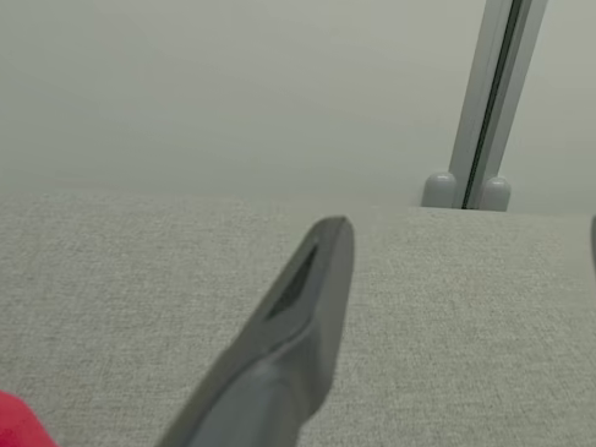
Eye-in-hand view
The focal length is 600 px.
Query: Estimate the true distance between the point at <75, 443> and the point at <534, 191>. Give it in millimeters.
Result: about 646mm
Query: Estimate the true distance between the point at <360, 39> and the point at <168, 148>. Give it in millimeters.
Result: about 242mm
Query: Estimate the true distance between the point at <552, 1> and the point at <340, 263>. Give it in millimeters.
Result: about 636mm
